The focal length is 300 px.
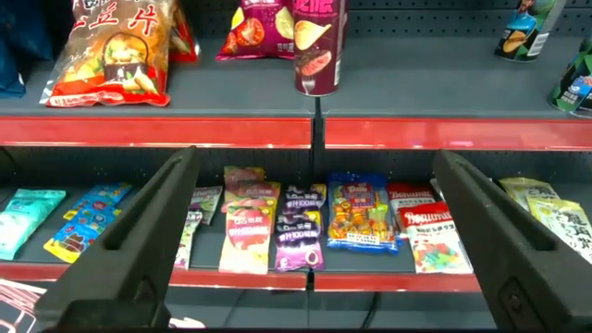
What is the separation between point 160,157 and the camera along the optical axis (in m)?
0.88

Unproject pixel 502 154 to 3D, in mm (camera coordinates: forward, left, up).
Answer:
(841, -574, 43)

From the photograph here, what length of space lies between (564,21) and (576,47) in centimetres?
7.8

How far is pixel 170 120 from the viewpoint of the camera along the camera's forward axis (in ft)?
1.33

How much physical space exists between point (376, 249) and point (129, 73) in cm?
59.3

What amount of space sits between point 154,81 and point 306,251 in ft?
1.55

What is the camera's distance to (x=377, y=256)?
70.4cm

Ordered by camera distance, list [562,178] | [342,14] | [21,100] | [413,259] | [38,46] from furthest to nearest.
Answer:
[562,178], [413,259], [38,46], [21,100], [342,14]

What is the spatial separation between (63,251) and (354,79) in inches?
31.05

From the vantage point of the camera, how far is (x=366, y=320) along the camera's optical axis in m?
1.00

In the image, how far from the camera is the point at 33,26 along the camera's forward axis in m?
0.55

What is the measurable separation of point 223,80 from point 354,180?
0.48 metres

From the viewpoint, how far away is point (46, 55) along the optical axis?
0.56 metres

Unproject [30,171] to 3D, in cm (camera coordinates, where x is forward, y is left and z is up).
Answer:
(94.0, 83.1, -0.3)

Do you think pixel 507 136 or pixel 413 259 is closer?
pixel 507 136

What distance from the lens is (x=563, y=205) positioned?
2.622 ft

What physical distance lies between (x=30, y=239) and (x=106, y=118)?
26.99 inches

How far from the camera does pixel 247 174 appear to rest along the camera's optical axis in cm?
86.8

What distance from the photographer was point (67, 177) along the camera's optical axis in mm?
947

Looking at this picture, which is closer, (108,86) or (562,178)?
(108,86)

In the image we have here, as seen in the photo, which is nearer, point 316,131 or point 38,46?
point 316,131

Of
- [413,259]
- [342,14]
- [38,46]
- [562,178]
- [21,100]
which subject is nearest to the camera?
[342,14]

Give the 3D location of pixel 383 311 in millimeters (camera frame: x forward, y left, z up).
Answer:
(1019, -292, -475)
